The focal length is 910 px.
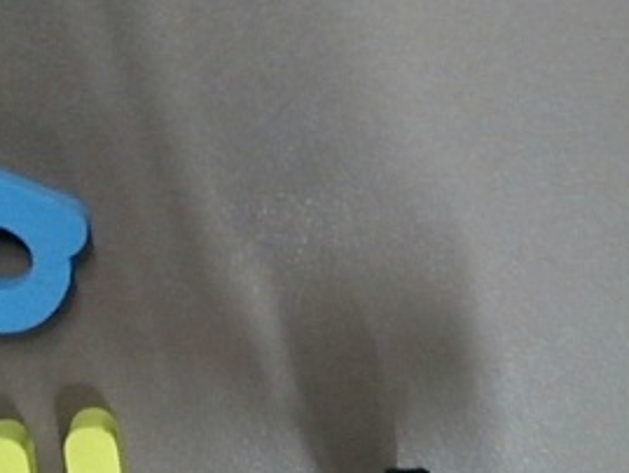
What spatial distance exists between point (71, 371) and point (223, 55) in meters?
0.058

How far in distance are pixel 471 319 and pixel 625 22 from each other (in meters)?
0.054

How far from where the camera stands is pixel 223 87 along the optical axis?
0.144m

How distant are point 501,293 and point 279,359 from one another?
3.8cm

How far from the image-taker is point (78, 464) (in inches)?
5.68

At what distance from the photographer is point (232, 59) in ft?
0.469

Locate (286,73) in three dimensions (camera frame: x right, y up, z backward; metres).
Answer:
(-0.005, 0.026, -0.145)

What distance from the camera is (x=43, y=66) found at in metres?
0.138

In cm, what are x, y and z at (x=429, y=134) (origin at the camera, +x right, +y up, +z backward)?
(1.8, 1.7, -15.1)

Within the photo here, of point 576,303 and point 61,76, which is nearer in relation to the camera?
point 61,76

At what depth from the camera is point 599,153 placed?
156 mm

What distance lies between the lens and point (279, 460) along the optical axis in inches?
6.19

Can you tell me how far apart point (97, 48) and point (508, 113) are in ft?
0.222

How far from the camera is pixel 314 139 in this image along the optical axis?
14.8cm

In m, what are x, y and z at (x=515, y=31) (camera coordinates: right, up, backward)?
(0.032, 0.033, -0.150)

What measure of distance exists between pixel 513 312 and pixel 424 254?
0.72 inches

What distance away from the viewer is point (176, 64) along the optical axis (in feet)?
0.465

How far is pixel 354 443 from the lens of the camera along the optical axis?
0.521 ft

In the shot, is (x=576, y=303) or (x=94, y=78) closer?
(x=94, y=78)

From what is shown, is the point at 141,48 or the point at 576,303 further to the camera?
the point at 576,303
